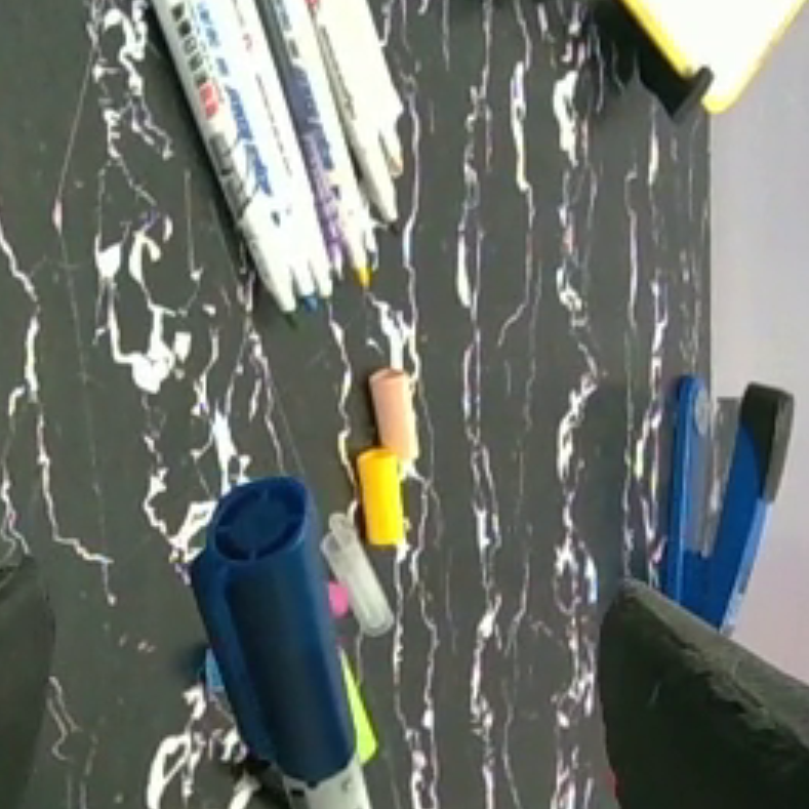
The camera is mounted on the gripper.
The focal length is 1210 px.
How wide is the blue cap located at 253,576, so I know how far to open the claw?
13 millimeters
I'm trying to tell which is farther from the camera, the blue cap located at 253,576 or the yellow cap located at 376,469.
the yellow cap
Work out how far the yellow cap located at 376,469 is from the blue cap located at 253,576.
270 millimeters
